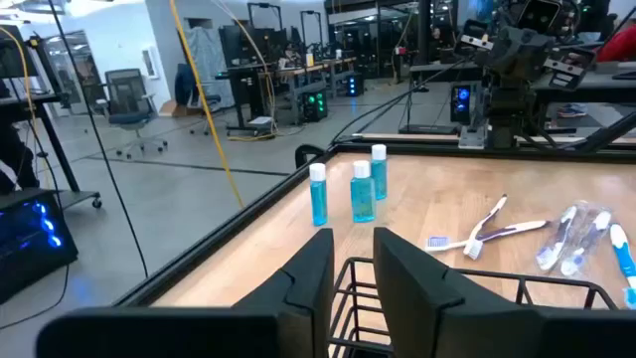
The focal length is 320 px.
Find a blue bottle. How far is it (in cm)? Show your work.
Location: (363, 190)
Edge pixels: (363, 160), (363, 222)
Apparent size = 222 - 160 = 62 px
Real size: about 9.2 cm
Depth = focal length * real size / apparent size = 320 * 9.2 / 62 = 47.5 cm
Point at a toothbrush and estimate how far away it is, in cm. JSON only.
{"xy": [617, 233], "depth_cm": 37.9}
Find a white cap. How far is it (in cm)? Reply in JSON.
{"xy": [361, 164], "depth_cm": 45.2}
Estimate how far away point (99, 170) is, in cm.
380.7
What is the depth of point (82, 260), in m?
2.061
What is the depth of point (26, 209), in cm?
186.1
